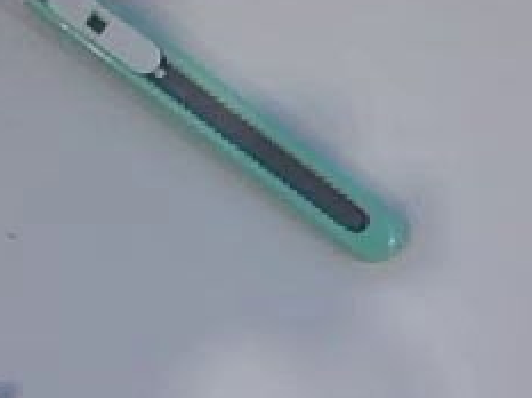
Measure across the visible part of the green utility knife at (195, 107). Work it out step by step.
Actual size ≈ 1.5 cm
Endpoints: (183, 124), (217, 79)
Apparent size = √((217 − 183)² + (124 − 79)²) = 56 px
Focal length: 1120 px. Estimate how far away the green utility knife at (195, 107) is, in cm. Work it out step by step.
Depth = focal length × actual size / apparent size = 1120 × 1.5 / 56 = 30.0 cm
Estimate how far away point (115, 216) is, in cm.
29.7
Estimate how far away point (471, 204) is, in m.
0.299
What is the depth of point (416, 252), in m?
0.297
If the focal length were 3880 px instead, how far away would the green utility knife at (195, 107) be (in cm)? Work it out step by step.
Depth = focal length × actual size / apparent size = 3880 × 1.5 / 56 = 103.9 cm
